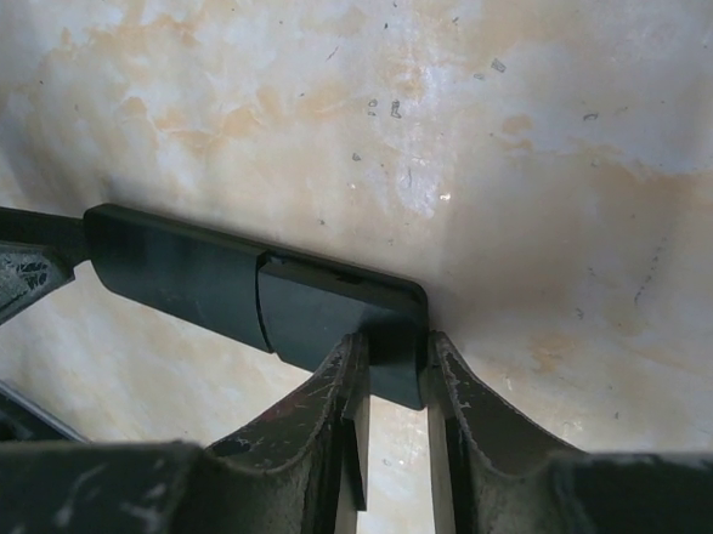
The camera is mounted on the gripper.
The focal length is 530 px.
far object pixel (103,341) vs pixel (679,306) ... pixel (103,341)
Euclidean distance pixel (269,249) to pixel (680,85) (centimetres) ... 12
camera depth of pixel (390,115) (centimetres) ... 13
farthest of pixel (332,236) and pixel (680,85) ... pixel (332,236)
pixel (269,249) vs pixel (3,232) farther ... pixel (3,232)
